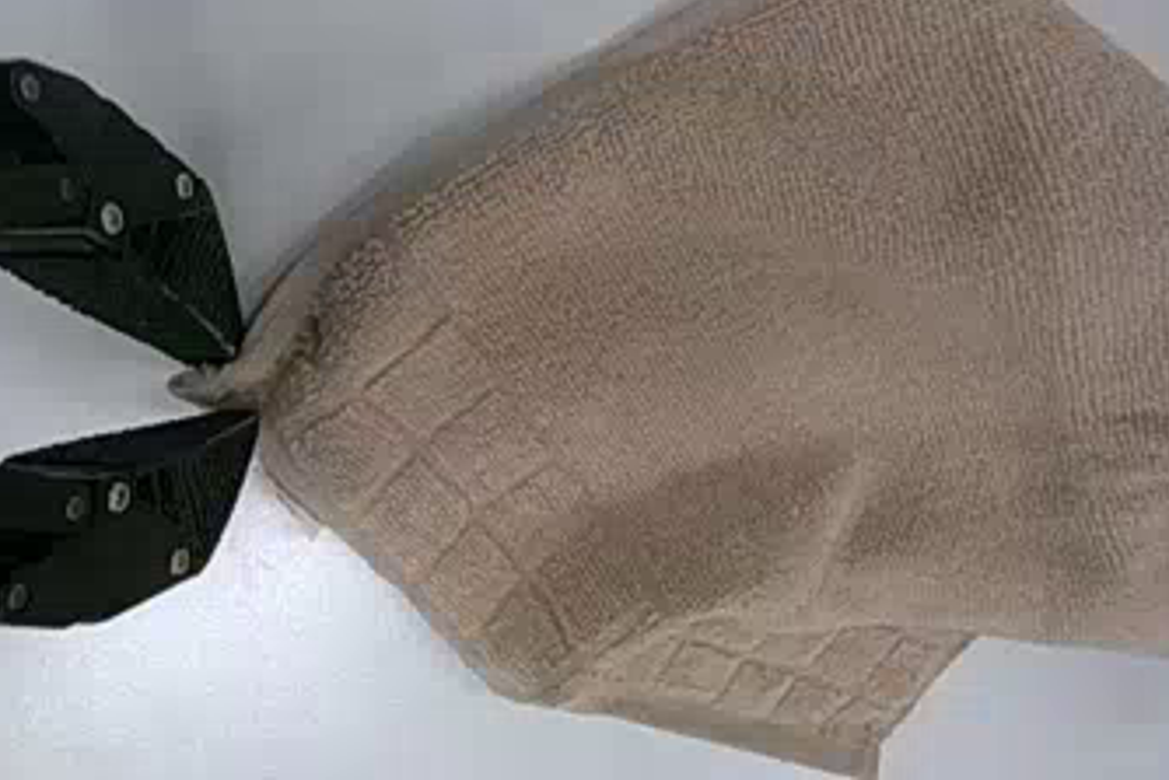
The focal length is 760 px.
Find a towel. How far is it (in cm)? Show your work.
Location: (740, 379)
Edge pixels: (537, 702), (1144, 67)
Apparent size = √((1144 − 537)² + (702 − 67)²) = 878 px
True size ≈ 29.8 cm
Distance from the camera = focal length × true size ÷ apparent size = 760 × 29.8 ÷ 878 = 25.8 cm
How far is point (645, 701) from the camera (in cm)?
29.1
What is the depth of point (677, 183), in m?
0.245
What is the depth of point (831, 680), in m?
0.308
